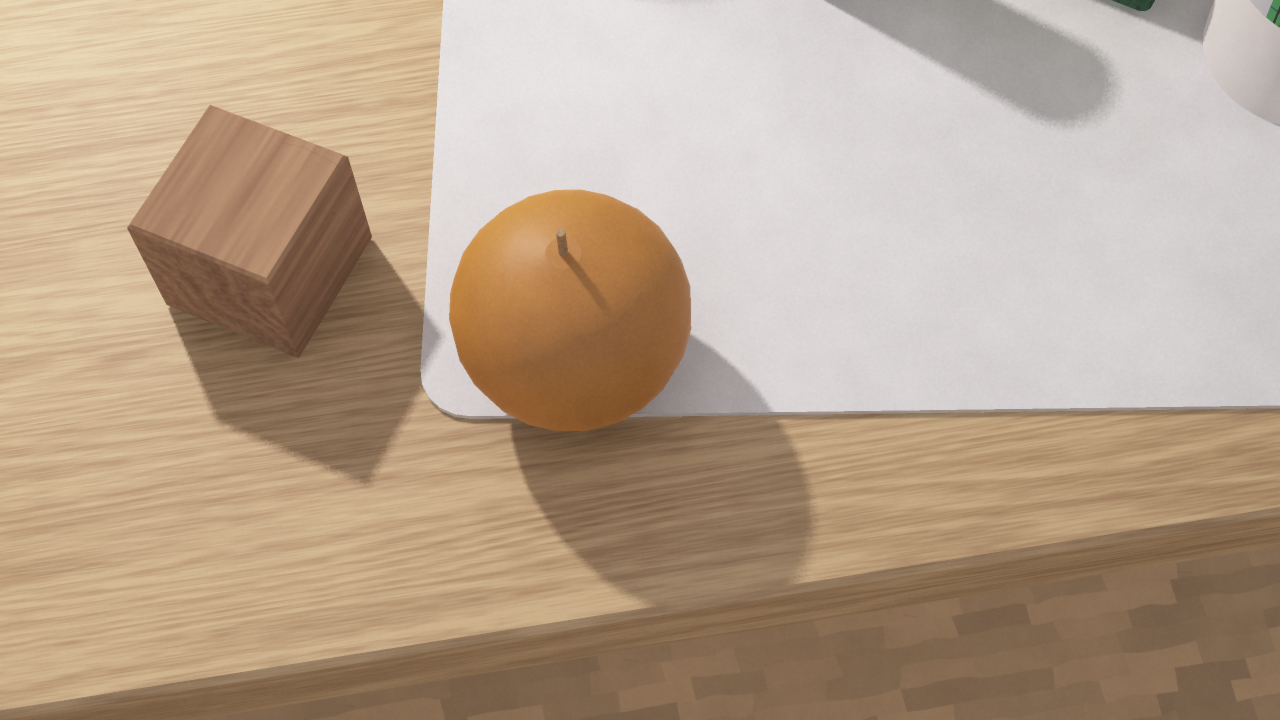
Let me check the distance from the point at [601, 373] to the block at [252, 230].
roughly 10.7 cm

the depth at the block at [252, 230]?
The depth is 51.7 cm.

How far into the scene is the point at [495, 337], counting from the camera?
It's 49.0 cm away.

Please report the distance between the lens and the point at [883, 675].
Roughly 115.0 cm from the viewpoint.

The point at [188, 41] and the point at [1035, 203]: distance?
27.2 cm

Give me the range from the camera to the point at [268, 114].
I'd estimate 59.0 cm.

